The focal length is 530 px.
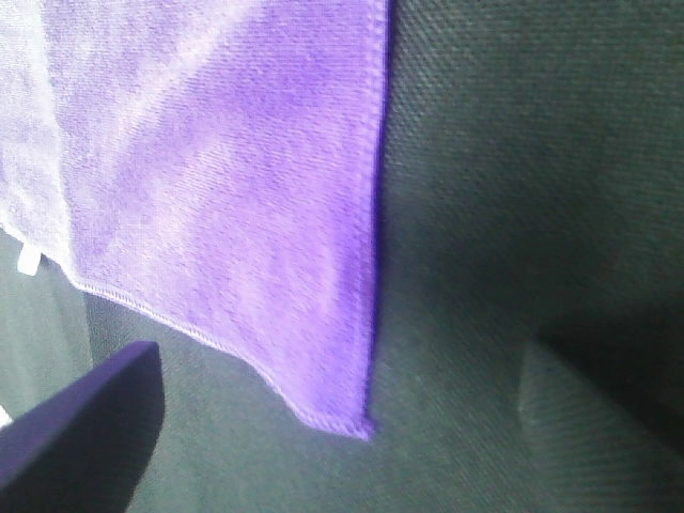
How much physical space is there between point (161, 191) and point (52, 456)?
118 mm

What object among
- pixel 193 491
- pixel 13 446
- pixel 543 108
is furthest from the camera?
pixel 193 491

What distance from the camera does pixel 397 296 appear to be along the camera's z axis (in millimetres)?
130

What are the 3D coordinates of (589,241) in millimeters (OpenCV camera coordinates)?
(45, 1, 98)

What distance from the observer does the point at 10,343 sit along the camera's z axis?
0.34 meters

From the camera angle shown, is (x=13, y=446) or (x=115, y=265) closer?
(x=13, y=446)

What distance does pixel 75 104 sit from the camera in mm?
200

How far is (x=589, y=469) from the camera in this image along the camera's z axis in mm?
95

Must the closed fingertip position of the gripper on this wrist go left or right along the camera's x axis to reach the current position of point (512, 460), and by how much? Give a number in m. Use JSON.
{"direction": "right", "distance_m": 0.038}

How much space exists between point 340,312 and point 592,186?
2.85 inches

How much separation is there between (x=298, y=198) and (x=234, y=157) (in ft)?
0.09

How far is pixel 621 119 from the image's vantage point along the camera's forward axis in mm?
89

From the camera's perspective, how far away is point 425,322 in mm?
127

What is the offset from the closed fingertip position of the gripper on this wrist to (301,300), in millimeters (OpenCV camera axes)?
(-12, -13, 32)

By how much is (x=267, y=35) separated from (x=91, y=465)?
0.327 ft

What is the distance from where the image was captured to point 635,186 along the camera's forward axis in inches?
3.58

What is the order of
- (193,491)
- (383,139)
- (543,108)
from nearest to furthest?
(543,108), (383,139), (193,491)

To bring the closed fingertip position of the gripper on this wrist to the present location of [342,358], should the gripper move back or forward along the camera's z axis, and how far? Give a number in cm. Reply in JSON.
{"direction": "forward", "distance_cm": 2.8}

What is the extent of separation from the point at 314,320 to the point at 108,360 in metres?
0.06

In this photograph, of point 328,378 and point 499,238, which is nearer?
point 499,238

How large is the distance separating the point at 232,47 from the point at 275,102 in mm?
19

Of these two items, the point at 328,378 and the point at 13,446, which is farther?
the point at 328,378

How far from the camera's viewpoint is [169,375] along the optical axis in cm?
21.5

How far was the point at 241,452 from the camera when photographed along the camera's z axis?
197mm

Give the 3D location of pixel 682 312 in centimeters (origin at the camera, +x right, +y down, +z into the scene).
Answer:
(5.8, 1.3, 9.2)

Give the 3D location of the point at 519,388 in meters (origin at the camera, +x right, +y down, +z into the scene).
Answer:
(0.039, 0.033, 0.117)

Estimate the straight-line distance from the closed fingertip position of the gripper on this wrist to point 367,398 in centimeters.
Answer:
3.0
